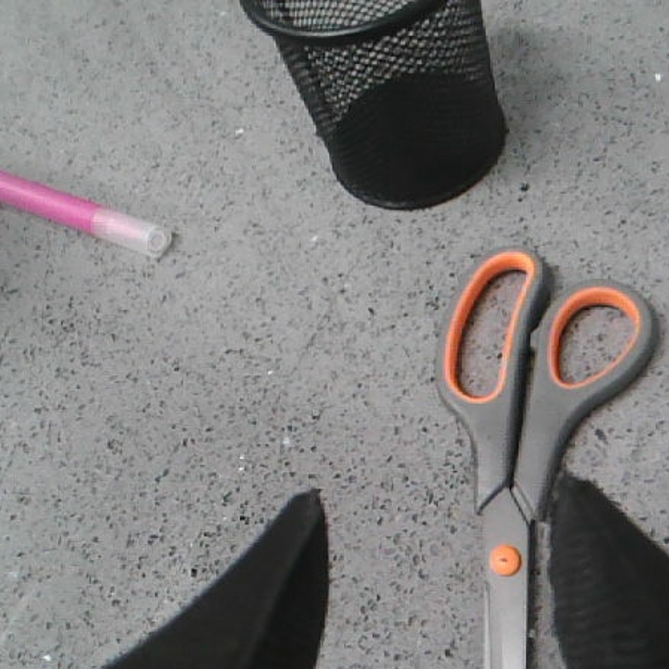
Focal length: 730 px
Question: Would moving the gripper 0.08 m in its pointing direction leave it still before the scissors located at 522,423? Write 1 for yes and 0 for no.
Answer: 1

Question: hand lined up w/ the scissors located at 522,423 to within 0.03 m? Write 1 for yes and 0 for no.
Answer: 0

